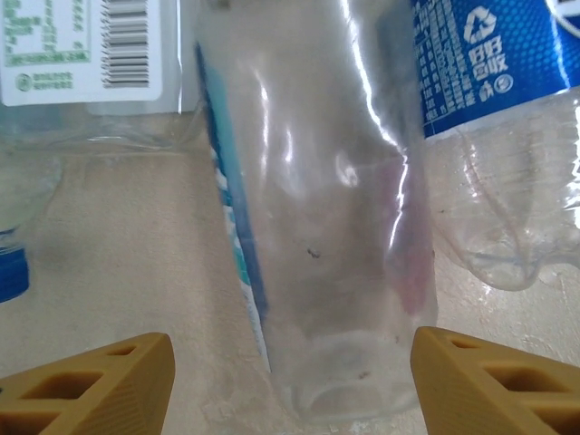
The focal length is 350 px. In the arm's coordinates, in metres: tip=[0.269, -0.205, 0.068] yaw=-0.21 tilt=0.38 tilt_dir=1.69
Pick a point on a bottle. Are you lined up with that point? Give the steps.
Bottle: pixel (309, 81)
Spot straight below the gripper: (292, 334)
Gap right in the picture ≈ 0.005 m
Gap up in the picture ≈ 0.069 m
Picture right, in the arm's axes = (cos(yaw), sin(yaw)) = (cos(-0.21), sin(-0.21)) = (0.978, -0.208)
Picture up, in the arm's axes = (-sin(yaw), cos(yaw)) = (0.208, 0.978)
Move = gap right × picture right + gap up × picture up = 0.005 × (0.978, -0.208) + 0.069 × (0.208, 0.978) = (0.019, 0.066) m
New position = tip + move = (0.269, -0.205) + (0.019, 0.066) = (0.288, -0.139) m
Distance to move = √(0.019² + 0.066²) = 0.069 m
Lined up (within 0.02 m)? 0.069 ≥ 0.02, so no
